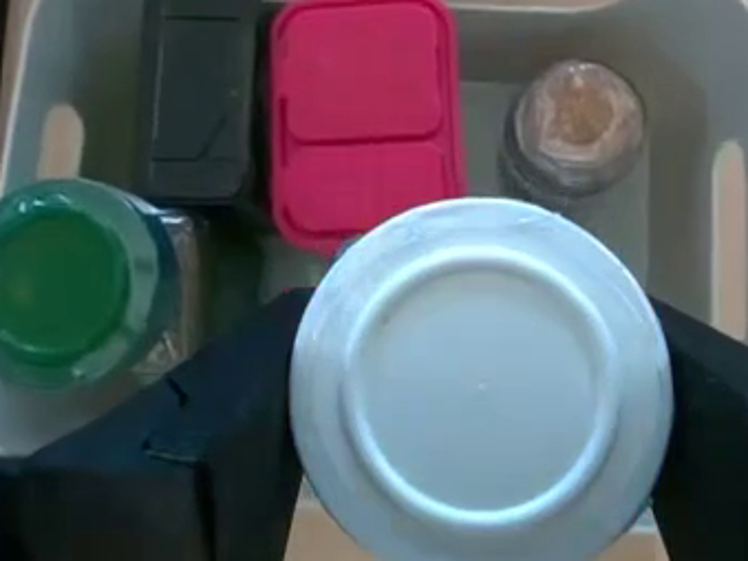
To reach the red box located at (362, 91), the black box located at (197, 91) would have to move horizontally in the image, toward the right.
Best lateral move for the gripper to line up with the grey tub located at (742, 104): right.
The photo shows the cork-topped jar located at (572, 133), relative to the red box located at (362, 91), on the right.
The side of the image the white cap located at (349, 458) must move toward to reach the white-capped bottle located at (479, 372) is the right.
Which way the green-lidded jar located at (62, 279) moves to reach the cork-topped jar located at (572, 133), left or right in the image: right.
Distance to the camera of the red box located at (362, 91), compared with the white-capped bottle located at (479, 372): farther.
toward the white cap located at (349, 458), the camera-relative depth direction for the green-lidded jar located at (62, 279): closer
